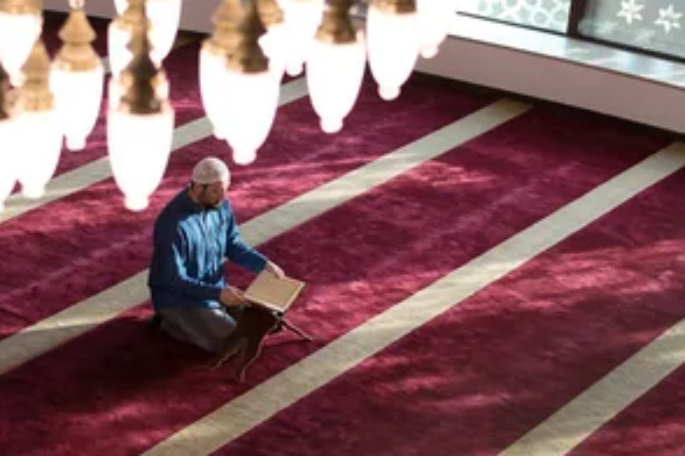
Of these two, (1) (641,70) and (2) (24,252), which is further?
(1) (641,70)

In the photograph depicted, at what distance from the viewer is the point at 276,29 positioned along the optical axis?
333cm

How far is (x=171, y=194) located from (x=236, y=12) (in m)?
5.10

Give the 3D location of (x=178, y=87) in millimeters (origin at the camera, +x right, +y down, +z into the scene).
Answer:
(-788, -677, 9464)

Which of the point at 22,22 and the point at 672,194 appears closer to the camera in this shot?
the point at 22,22

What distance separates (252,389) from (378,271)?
113cm

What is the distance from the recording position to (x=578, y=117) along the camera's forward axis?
9.38m

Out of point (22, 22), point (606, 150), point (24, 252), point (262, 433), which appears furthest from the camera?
point (606, 150)

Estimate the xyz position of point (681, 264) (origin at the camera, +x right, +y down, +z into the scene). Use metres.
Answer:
(1.34, 0.14, 7.88)

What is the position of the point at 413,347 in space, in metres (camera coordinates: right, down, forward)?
(0.25, 0.43, 7.01)

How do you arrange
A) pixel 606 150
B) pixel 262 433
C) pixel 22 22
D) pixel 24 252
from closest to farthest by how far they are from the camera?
pixel 22 22, pixel 262 433, pixel 24 252, pixel 606 150

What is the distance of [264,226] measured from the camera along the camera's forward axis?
7892 mm

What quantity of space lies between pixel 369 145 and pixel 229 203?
155cm

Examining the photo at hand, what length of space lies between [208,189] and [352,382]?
822mm

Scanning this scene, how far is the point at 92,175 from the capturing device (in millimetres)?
8264

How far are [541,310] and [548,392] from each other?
63 cm

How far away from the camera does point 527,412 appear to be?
21.8ft

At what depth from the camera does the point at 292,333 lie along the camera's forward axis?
7.02 m

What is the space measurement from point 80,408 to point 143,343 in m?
0.51

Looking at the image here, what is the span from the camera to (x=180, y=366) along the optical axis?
676cm

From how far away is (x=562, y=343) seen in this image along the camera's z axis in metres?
7.12

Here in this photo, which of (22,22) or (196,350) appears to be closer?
(22,22)

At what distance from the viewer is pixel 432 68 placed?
9.73 m
